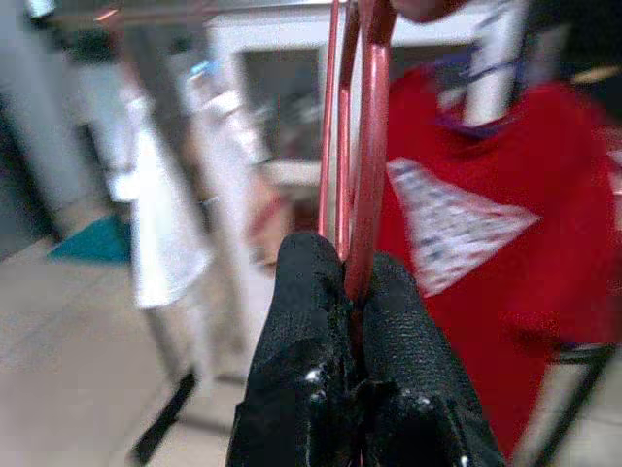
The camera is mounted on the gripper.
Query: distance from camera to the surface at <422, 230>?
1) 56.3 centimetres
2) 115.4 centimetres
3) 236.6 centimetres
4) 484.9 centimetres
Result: 1) 56.3 centimetres
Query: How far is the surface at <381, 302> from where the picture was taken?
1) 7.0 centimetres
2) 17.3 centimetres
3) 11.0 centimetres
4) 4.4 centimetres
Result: 1) 7.0 centimetres
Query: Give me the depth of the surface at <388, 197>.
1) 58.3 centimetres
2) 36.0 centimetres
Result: 1) 58.3 centimetres
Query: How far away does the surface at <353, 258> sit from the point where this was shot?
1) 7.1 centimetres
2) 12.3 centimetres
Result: 1) 7.1 centimetres
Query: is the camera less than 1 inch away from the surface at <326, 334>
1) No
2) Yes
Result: 1) No
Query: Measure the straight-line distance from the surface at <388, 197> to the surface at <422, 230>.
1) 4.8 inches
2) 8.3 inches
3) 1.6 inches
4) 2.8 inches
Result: 4) 2.8 inches
